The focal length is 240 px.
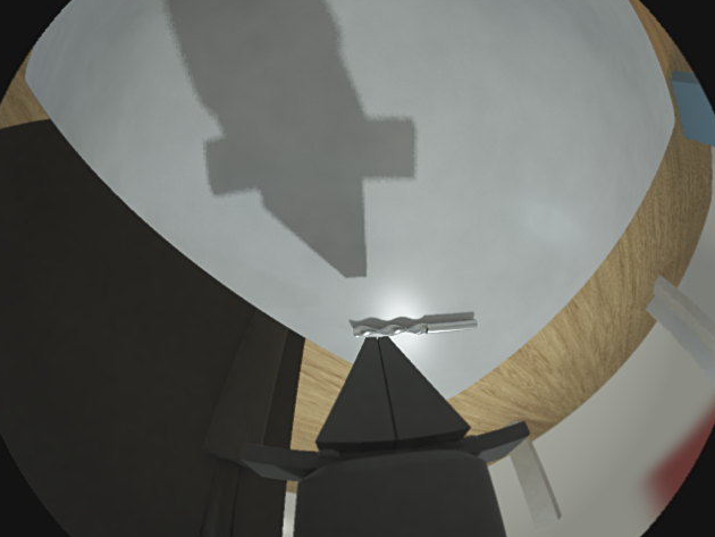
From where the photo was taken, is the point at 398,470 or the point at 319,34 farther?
the point at 319,34

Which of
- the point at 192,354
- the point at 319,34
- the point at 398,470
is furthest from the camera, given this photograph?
the point at 192,354

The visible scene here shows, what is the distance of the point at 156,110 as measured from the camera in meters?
0.07

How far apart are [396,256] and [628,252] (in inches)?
77.58

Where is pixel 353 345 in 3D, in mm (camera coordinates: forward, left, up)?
(145, 2, -48)

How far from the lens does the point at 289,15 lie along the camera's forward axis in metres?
0.06

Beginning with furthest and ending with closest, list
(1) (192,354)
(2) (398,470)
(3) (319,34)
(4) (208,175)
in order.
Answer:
(1) (192,354) → (4) (208,175) → (3) (319,34) → (2) (398,470)

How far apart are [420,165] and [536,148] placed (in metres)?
0.07

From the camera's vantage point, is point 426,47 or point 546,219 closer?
point 426,47

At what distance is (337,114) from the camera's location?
0.09 metres

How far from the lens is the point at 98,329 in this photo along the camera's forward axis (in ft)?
0.67

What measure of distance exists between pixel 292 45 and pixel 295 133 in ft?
0.14

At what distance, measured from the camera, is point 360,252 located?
117mm

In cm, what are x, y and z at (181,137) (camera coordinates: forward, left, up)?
(8.3, 8.4, 6.2)

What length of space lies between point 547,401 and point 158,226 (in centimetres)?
289.6

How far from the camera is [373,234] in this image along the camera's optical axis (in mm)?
113

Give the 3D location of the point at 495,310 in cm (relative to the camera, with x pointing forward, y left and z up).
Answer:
(14.0, -9.0, -2.7)

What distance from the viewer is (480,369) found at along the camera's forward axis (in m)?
0.17

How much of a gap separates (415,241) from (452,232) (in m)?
0.02

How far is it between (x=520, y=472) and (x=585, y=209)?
8.522ft

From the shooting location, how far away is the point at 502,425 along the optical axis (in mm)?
1731

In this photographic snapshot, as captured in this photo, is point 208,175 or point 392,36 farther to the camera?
point 208,175

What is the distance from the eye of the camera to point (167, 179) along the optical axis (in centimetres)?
9.1
